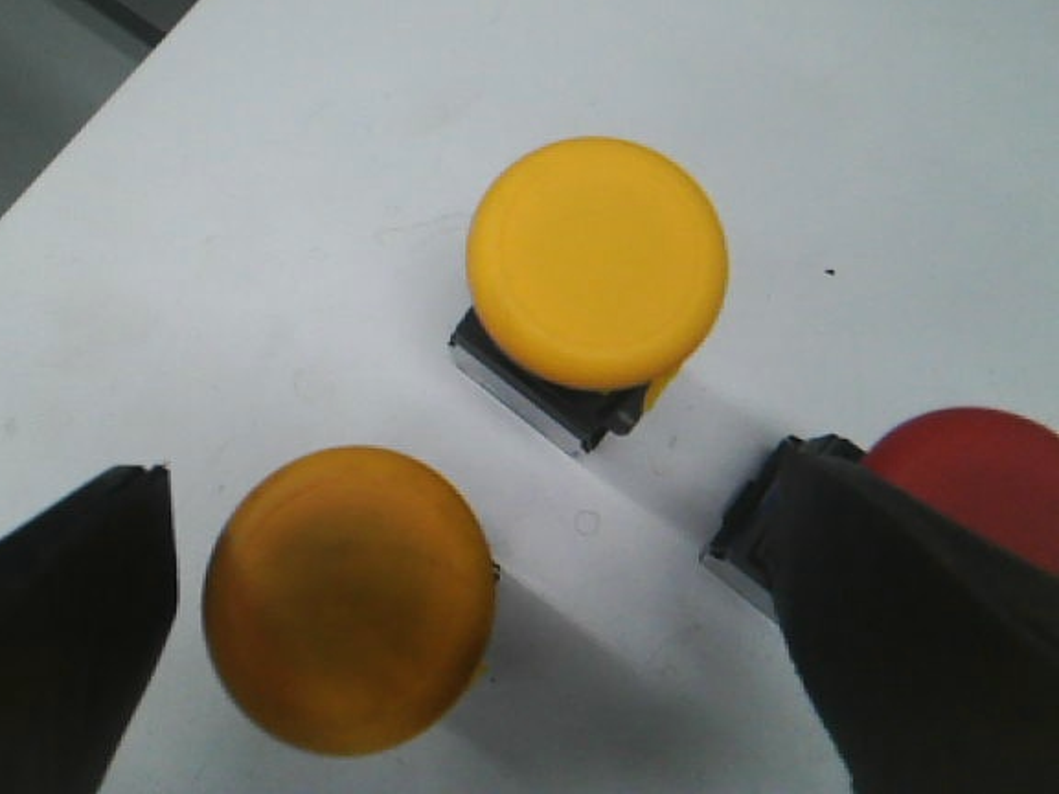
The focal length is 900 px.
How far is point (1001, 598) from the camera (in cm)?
7.3
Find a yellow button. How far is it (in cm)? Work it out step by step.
Pixel: (594, 243)
Endpoints: (467, 264), (727, 264)
Size in the image = 727 − 467 = 260 px
Physical size ≈ 3.7 cm
Distance = focal length × physical size ÷ size in the image = 900 × 3.7 ÷ 260 = 12.8 cm
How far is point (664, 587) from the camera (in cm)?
18.9
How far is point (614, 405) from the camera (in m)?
0.16
